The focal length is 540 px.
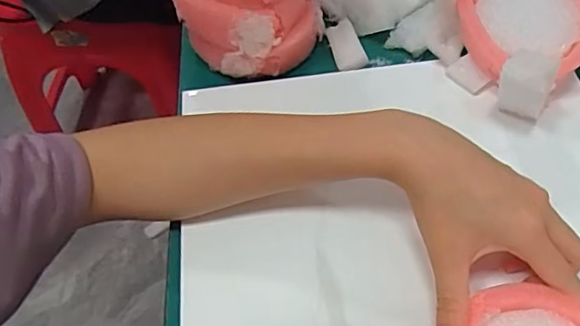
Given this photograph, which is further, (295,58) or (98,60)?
(98,60)

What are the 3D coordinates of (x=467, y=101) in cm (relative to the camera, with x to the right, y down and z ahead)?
(13.2, -4.6, 39.1)

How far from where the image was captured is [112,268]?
45.04 inches

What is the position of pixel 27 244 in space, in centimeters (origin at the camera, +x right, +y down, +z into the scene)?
(-13.3, 4.0, 30.2)

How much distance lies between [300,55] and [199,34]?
0.08 metres

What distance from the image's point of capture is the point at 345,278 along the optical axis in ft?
1.06

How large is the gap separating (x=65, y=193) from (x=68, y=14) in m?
0.59

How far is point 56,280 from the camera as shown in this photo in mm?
1146

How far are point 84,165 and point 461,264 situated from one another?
0.22 meters

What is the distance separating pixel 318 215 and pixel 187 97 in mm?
142

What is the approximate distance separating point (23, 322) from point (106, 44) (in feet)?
1.86

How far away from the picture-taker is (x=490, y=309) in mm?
285

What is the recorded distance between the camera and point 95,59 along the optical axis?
0.95 meters

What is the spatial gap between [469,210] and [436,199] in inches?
0.69

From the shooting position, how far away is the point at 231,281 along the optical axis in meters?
0.33

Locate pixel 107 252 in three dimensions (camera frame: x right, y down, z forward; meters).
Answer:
(-0.363, 0.175, 1.179)

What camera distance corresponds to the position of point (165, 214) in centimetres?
33.7

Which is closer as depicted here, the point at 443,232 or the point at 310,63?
the point at 443,232

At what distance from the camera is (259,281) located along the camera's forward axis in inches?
12.88

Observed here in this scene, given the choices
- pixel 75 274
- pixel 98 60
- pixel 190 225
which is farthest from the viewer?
pixel 75 274

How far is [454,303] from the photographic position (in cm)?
27.6

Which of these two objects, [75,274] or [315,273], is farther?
[75,274]

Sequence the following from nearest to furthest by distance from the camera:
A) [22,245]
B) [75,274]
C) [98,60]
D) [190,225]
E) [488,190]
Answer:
[488,190], [22,245], [190,225], [98,60], [75,274]
